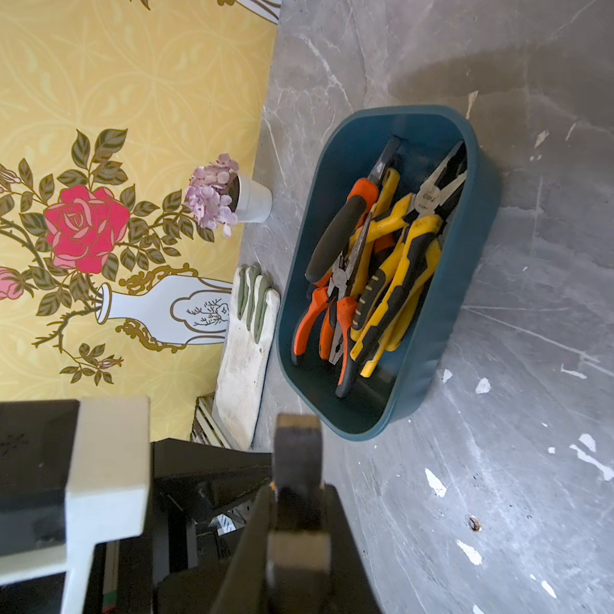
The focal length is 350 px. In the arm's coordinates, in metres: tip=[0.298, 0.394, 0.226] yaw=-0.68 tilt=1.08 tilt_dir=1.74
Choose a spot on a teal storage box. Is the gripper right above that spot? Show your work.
Teal storage box: at (463, 255)
Going straight down, the gripper lands at: (571, 429)
Offset right in the image ~ -0.038 m
Offset up in the image ~ 0.108 m
Image right, in the arm's axes = (cos(yaw), sin(yaw)) = (cos(-0.68), sin(-0.68)) = (0.778, -0.629)
Image up, in the arm's axes = (-sin(yaw), cos(yaw)) = (0.629, 0.778)
Move = offset right * image right + offset up * image up = -0.038 * (0.778, -0.629) + 0.108 * (0.629, 0.778) = (0.038, 0.108) m
New position = tip + move = (0.298, 0.394) + (0.038, 0.108) = (0.336, 0.502) m
Length of the move = sqrt(0.038**2 + 0.108**2) = 0.114 m
Lined up (within 0.02 m)? 0.114 >= 0.02, so no
